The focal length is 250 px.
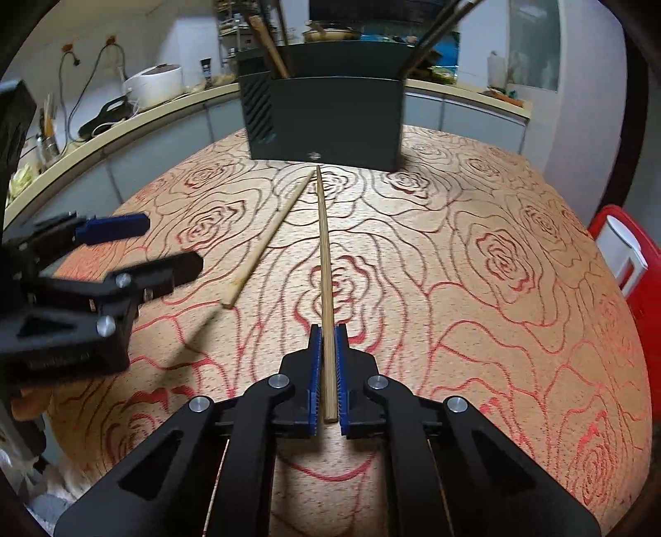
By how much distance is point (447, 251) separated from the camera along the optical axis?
0.589ft

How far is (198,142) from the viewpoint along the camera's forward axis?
745 millimetres

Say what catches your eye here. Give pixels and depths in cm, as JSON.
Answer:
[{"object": "rose-patterned tablecloth", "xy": [475, 269], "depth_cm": 16.5}]

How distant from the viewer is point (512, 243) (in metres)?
0.187

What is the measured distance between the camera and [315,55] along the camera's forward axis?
0.233 metres

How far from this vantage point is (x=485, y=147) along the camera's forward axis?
407 millimetres

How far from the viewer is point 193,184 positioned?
0.938ft

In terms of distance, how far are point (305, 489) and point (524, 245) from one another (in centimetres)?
24.9

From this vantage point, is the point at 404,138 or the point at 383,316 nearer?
the point at 383,316

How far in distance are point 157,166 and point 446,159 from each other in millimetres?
788

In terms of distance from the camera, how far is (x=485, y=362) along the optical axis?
115mm

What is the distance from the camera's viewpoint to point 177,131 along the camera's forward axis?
2.091 feet

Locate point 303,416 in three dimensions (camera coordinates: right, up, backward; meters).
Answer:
(-0.007, -0.042, -0.065)

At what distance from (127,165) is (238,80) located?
1.741 feet

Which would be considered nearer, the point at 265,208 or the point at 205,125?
the point at 265,208

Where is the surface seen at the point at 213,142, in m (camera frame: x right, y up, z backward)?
(-0.439, 0.492, -0.812)

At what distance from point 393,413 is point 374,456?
0.157ft

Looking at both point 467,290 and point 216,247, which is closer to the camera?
point 467,290
